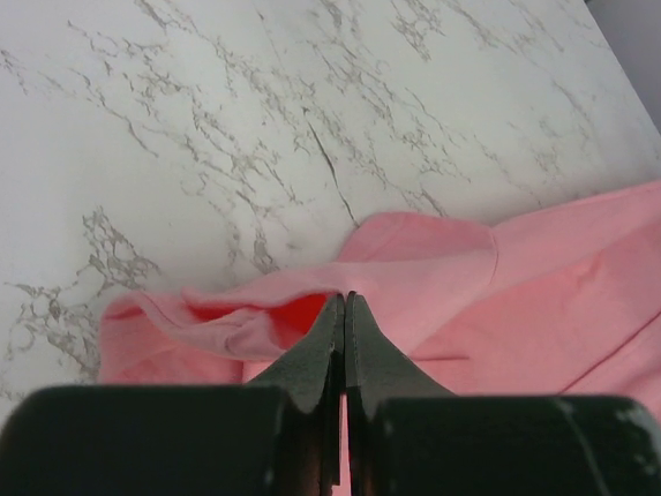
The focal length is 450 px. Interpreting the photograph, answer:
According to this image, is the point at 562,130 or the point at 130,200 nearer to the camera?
the point at 130,200

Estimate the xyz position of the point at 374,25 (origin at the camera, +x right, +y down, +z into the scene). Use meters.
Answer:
(0.039, -0.196, 0.396)

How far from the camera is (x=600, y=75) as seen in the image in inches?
21.97

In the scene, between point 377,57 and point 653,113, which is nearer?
point 377,57

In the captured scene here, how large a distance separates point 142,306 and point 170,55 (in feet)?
0.56

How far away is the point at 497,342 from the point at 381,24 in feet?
0.95

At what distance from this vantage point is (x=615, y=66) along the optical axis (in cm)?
58.7

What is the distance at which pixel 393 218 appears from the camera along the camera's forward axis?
1.072 feet

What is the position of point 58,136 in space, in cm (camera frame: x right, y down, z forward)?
(-14.8, -6.1, 25.1)

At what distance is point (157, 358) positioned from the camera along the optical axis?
22.9cm

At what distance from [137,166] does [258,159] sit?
0.07 meters

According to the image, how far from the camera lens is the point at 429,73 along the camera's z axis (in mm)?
408

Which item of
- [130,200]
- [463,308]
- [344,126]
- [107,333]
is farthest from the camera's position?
[344,126]

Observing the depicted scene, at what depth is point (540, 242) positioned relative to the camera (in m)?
0.36

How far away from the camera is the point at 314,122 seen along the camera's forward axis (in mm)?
330

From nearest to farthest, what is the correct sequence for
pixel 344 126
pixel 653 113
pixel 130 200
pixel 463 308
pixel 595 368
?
pixel 130 200
pixel 463 308
pixel 344 126
pixel 595 368
pixel 653 113

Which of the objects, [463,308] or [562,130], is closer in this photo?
[463,308]

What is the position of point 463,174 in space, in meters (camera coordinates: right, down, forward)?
(0.113, -0.062, 0.381)

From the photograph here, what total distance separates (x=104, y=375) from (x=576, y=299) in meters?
0.37

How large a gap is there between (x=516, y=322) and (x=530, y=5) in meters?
0.41

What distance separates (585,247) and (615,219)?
47mm

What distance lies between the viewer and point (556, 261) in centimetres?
37.2

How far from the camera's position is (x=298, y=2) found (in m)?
0.37
